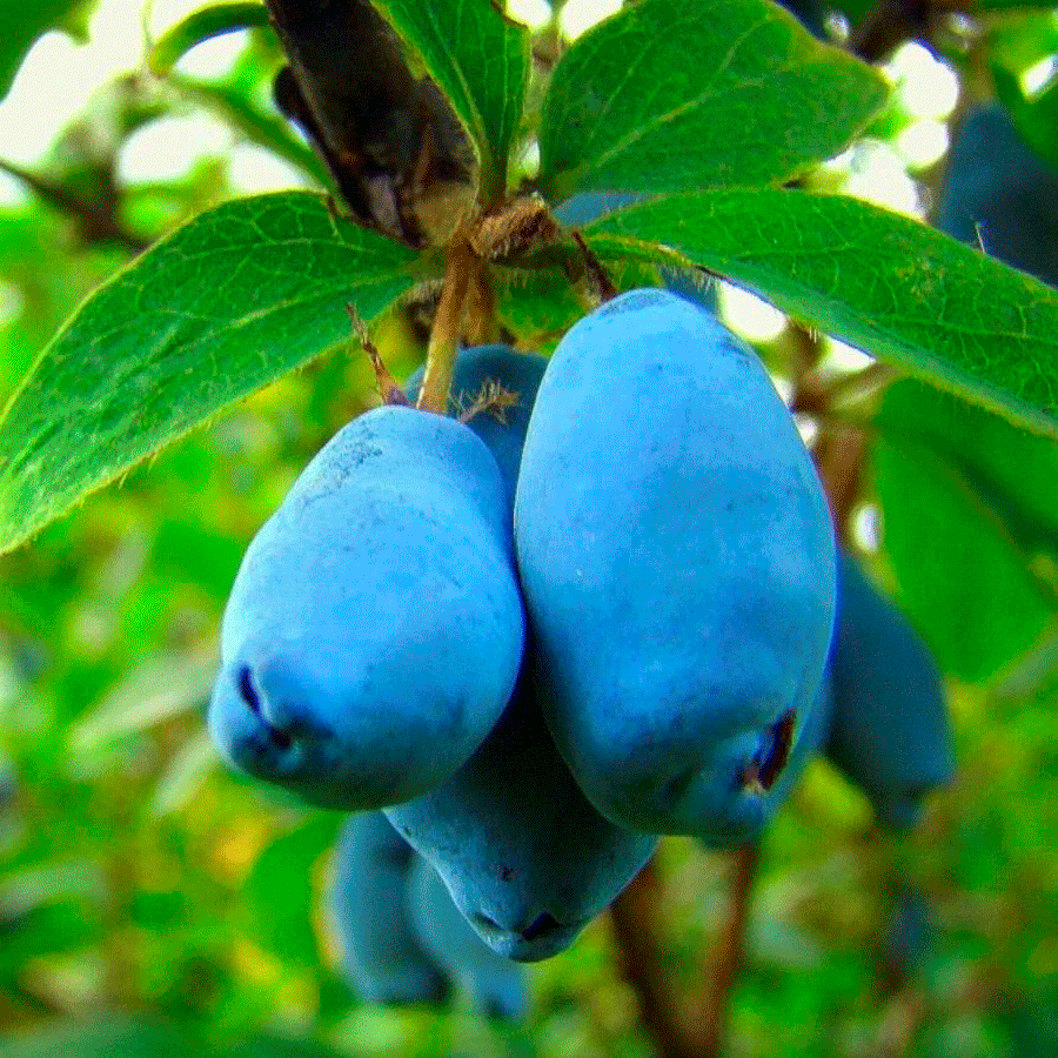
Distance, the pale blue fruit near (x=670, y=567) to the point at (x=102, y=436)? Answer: 2.8 centimeters
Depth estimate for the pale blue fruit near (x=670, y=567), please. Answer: 7.6 centimeters
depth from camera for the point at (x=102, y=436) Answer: 9.1 centimeters
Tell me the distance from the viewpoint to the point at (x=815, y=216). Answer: 8.9 centimeters
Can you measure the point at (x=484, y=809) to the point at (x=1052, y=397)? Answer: 2.8 centimeters
